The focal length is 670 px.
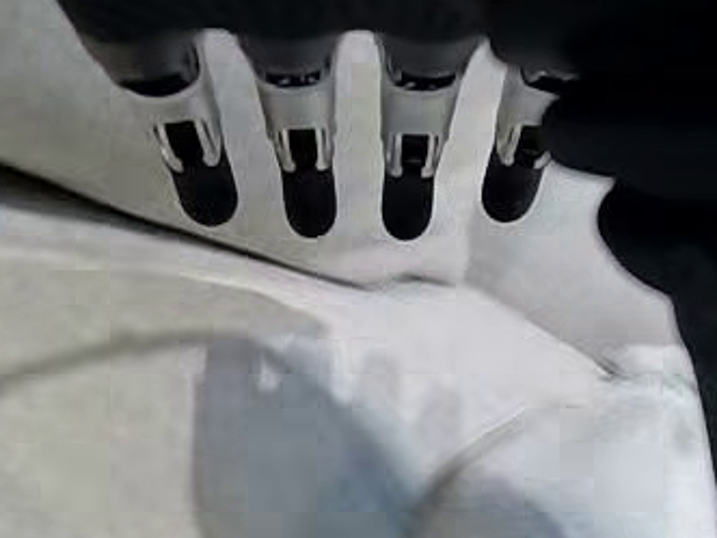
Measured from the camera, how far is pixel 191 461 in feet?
0.554

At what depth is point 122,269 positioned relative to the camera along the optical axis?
0.228 metres

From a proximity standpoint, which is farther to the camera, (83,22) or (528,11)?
(83,22)

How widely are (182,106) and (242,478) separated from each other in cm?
8.9

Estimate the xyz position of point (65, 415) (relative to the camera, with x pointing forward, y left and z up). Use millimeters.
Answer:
(170, 73, -37)

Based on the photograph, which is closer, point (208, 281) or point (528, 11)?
point (528, 11)

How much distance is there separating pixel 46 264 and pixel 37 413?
6.2cm

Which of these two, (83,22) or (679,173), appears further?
(83,22)

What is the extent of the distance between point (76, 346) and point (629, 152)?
0.548 feet

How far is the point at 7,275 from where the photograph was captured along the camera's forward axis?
0.207 m

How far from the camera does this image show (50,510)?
0.483ft

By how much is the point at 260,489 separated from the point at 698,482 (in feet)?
0.453

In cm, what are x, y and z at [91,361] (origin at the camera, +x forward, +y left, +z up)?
(18.9, 7.3, -2.6)

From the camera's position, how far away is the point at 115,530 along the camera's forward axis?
0.484ft

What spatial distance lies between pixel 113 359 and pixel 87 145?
7.4cm

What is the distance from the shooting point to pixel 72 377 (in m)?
0.182

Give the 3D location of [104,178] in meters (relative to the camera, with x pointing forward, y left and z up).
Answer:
(0.236, 0.083, 0.028)

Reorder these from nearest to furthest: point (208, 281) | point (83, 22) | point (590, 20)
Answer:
point (590, 20) → point (83, 22) → point (208, 281)

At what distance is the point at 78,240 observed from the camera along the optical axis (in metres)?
0.231

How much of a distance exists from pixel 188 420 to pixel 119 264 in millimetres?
72

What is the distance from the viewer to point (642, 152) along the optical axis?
0.210ft

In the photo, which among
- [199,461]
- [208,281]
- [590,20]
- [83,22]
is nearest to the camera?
[590,20]

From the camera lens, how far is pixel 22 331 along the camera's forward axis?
0.191 metres
